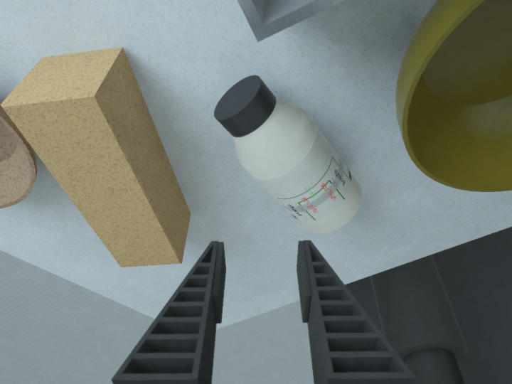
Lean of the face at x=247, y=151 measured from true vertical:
52°
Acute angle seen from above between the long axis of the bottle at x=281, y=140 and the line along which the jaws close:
55°
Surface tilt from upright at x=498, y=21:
90°
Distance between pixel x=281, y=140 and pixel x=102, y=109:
8.3 centimeters
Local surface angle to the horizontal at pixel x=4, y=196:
64°
